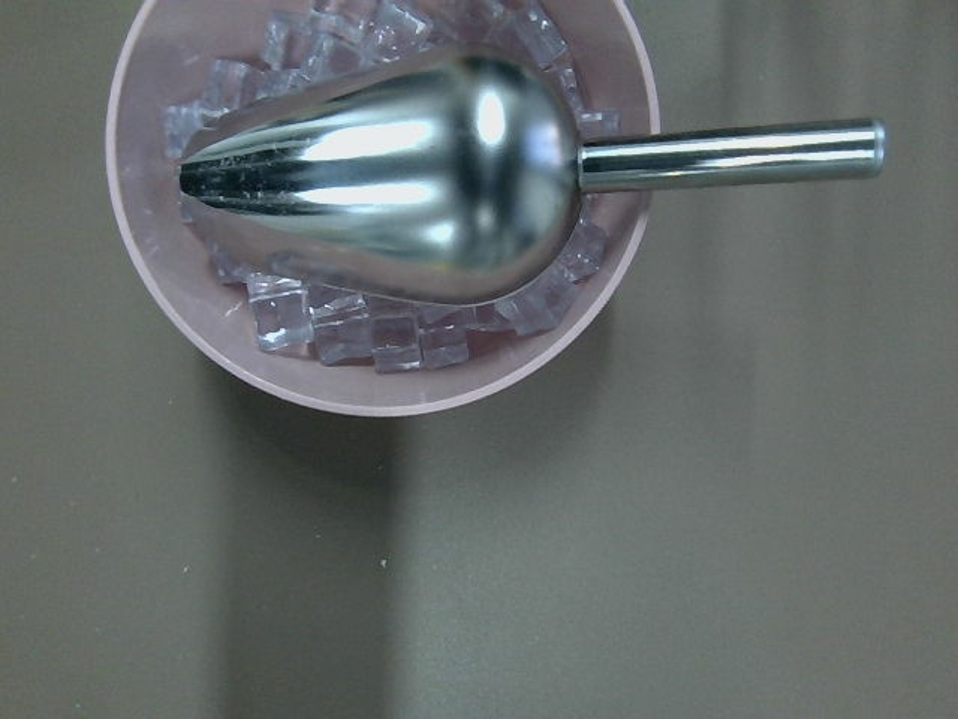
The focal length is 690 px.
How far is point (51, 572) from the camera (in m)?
0.34
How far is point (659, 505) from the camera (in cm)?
34.2
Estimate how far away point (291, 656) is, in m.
0.34
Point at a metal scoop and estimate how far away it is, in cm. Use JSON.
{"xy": [424, 179], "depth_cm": 23.7}
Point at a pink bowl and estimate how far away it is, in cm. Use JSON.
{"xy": [177, 36], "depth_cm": 26.4}
